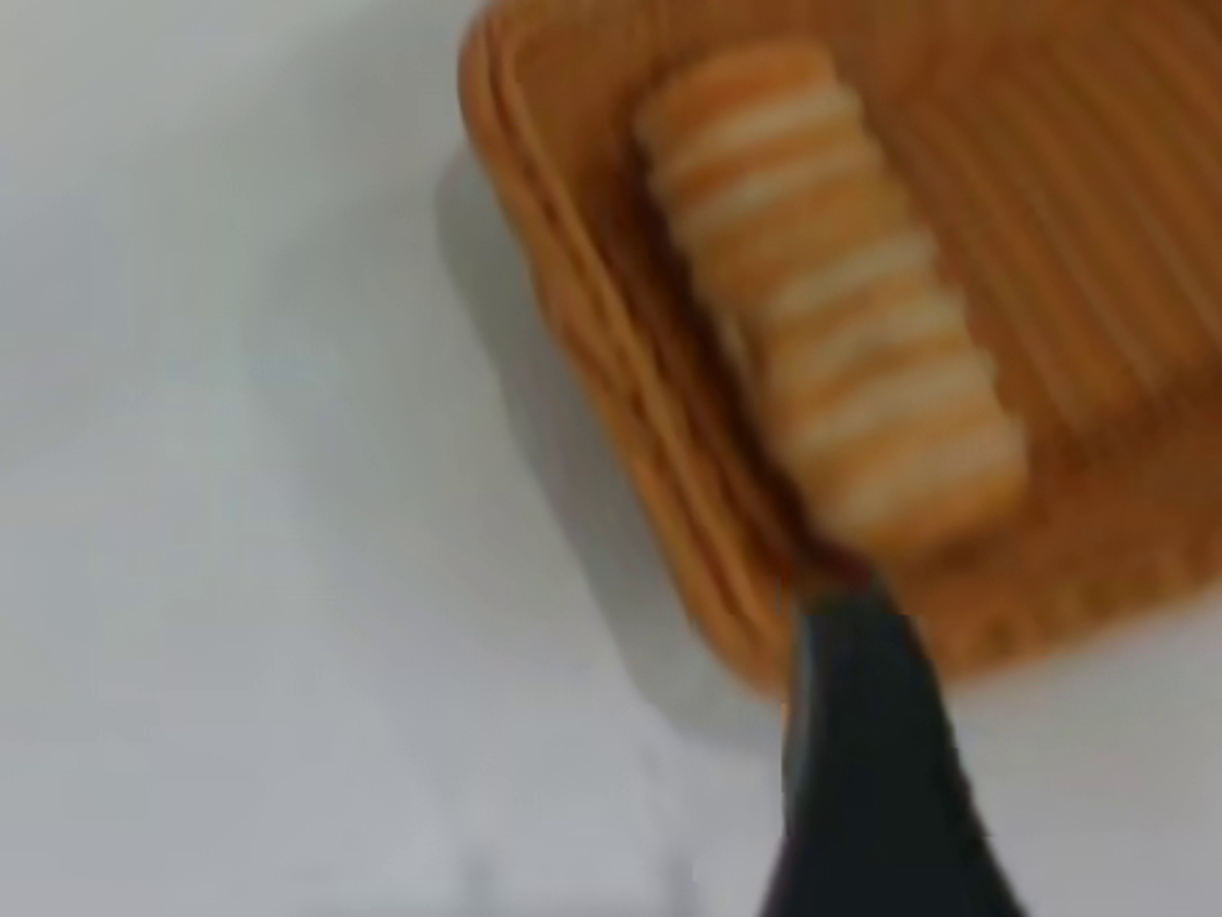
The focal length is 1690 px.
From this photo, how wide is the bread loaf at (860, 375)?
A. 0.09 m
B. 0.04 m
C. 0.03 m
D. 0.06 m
D.

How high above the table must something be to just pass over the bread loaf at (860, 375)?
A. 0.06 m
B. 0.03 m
A.

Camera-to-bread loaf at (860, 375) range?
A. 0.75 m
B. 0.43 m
B.

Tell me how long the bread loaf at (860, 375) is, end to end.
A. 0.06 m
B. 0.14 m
B.

